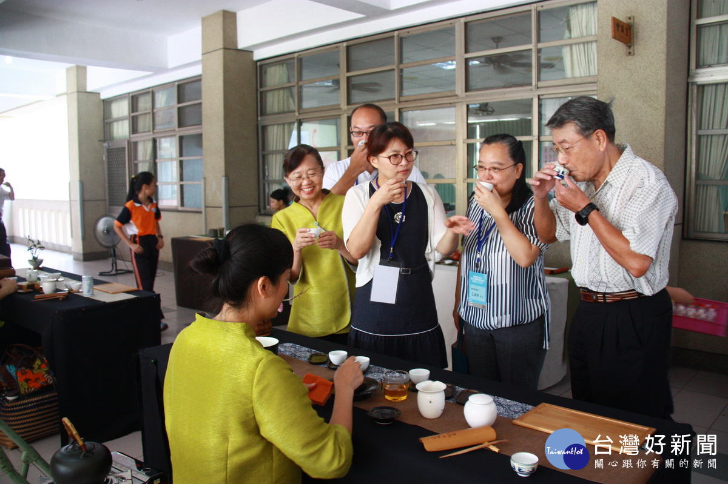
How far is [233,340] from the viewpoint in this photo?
1239mm

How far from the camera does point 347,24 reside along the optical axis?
5.83 metres

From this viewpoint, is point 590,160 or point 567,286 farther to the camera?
point 567,286

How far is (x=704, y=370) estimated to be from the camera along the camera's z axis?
12.6ft

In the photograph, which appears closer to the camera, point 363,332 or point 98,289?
point 363,332

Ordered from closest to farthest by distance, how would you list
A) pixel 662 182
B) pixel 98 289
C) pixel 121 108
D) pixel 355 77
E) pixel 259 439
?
1. pixel 259 439
2. pixel 662 182
3. pixel 98 289
4. pixel 355 77
5. pixel 121 108

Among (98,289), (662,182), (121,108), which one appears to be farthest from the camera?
(121,108)

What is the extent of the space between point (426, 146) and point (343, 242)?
3.41m

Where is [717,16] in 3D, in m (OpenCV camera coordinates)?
(2.47, -1.58, 3.72)

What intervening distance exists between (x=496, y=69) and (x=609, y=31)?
1.17 m

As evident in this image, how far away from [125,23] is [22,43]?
1.32 meters

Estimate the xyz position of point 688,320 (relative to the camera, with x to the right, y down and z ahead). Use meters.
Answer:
(1.48, 0.36, 2.42)

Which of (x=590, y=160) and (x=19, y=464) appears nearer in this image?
(x=590, y=160)

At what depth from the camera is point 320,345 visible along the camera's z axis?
2.09 meters

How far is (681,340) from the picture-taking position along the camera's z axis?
3932 mm

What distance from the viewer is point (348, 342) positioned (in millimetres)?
2111

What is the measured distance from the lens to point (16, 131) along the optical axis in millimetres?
13352

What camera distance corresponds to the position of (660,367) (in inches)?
71.0

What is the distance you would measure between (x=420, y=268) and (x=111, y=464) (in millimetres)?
1220

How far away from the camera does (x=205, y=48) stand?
7.02 metres

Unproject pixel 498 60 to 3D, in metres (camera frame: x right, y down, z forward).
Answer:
(1.21, -1.63, 4.77)

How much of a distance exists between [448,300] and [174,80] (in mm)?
6454

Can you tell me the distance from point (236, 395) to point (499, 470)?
610 mm
